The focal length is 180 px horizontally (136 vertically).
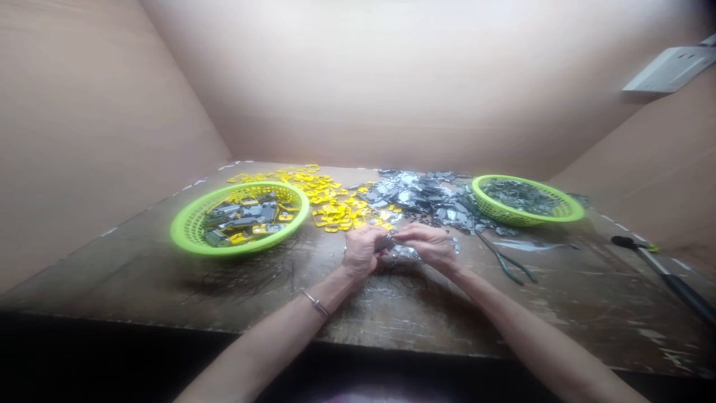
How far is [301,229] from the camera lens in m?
0.396

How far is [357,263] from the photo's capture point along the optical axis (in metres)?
0.249

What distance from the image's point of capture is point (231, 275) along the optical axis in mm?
303

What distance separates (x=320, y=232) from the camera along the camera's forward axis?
391mm

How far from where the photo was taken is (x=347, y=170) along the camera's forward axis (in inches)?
25.51

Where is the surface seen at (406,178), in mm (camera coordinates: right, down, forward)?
(130, -83, 512)

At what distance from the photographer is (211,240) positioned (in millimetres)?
309

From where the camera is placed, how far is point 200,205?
350mm

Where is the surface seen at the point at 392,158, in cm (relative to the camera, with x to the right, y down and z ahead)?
(11.0, -19.8, 63.6)

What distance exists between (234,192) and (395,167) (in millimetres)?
511

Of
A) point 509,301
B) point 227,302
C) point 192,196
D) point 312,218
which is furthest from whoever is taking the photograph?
point 192,196

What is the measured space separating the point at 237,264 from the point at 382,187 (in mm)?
397

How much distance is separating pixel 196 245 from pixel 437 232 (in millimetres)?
375

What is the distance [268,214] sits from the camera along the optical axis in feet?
1.163

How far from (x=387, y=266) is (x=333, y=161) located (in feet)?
1.682

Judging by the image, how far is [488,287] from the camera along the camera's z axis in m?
0.238

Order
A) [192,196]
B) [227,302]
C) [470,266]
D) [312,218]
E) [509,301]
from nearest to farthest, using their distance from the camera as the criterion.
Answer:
[509,301] → [227,302] → [470,266] → [312,218] → [192,196]

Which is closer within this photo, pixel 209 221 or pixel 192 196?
pixel 209 221

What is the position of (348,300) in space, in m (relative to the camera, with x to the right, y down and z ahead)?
(-0.022, 0.209, 0.276)

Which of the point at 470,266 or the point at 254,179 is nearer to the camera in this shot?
the point at 470,266

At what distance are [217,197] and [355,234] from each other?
0.322m

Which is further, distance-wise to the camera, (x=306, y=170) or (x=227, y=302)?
(x=306, y=170)

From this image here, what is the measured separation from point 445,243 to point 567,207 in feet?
1.328
